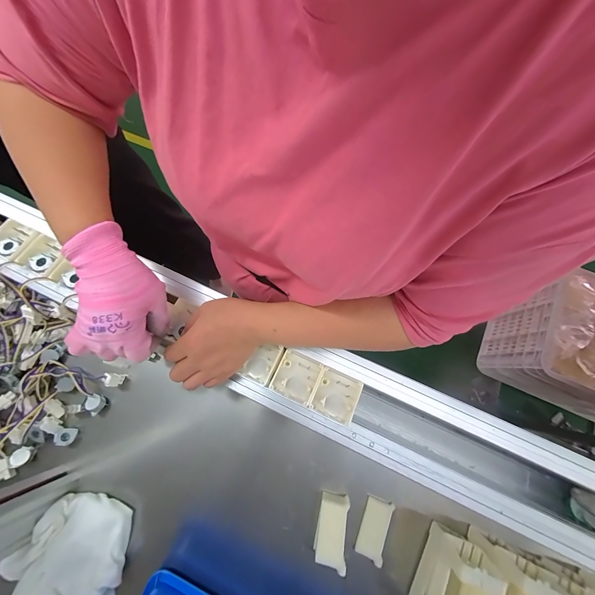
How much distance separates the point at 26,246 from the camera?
36.7cm

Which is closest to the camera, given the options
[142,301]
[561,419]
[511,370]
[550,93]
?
[550,93]

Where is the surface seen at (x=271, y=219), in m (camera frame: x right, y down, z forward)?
(-0.021, -0.064, 0.222)

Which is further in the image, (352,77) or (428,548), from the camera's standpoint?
(428,548)

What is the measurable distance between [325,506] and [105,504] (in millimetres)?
324

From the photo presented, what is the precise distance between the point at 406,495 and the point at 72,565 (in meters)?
0.546

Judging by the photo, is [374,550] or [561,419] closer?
[374,550]

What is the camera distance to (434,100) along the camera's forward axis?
136mm

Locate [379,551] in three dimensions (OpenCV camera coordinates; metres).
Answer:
(0.114, 0.354, 0.377)

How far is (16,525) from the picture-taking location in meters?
0.352

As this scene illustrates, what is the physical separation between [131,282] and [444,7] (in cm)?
29.1

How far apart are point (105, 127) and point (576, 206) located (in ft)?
1.275

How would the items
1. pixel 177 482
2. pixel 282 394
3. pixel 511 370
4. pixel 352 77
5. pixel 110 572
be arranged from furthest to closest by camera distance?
pixel 511 370 > pixel 177 482 > pixel 110 572 > pixel 282 394 > pixel 352 77

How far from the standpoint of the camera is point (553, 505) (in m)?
0.385

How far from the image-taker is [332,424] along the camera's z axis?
32.6cm

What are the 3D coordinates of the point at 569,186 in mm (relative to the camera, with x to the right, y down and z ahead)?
(141, -57, 140)

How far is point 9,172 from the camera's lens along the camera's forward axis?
57.8 centimetres

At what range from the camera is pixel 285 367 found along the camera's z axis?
1.081ft

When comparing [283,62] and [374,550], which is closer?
[283,62]

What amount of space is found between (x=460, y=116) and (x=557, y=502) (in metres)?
0.547

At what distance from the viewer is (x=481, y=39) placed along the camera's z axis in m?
0.120

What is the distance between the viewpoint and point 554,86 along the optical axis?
120 millimetres

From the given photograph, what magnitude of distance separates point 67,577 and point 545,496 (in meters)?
0.674
